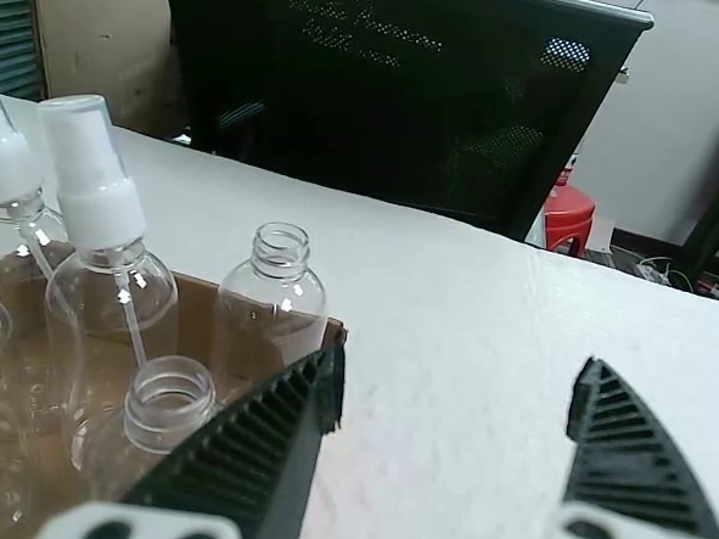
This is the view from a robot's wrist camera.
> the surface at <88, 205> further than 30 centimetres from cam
Nope.
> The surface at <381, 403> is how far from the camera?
28.8 centimetres.
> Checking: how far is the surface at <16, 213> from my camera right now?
18.9 centimetres.
